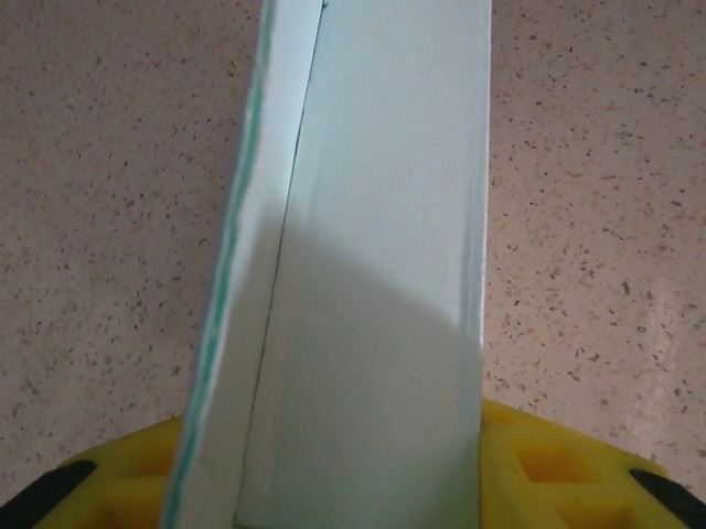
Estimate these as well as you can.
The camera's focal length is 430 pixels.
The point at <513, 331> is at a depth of 17.8 centimeters.
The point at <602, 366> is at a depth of 16.9 centimeters.
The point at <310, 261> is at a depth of 7.7 centimeters.
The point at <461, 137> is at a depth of 8.5 centimeters.
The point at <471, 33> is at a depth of 9.2 centimeters.
